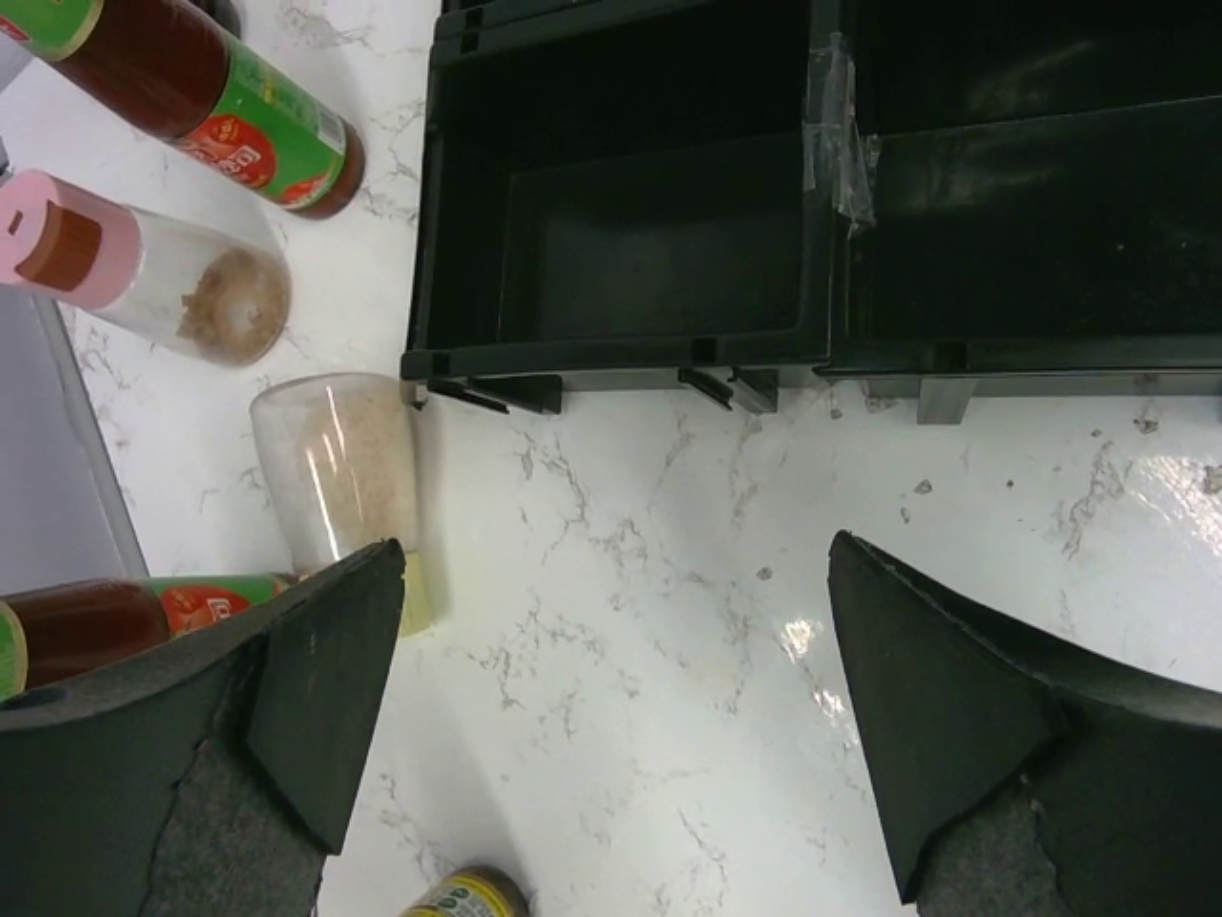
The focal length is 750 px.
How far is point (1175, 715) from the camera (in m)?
0.062
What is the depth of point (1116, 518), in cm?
24.0
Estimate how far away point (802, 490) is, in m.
0.276
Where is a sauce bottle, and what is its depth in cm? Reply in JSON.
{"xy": [149, 58], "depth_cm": 26.9}
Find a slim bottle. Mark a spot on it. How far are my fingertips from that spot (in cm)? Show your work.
Where the fingertips would meet: pixel (613, 555), depth ≈ 14.9 cm
Slim bottle: pixel (197, 291), depth ≈ 33.5 cm
Ahead = object depth − fingertip depth = 33.5 − 14.9 = 18.6 cm
Right of the fingertips ≈ -19.0 cm
Down from the fingertips ≈ -9.5 cm
Straight-line distance = √(ahead² + right² + down²) = √(18.6² + (-19.0)² + (-9.5)²) = 28.2 cm
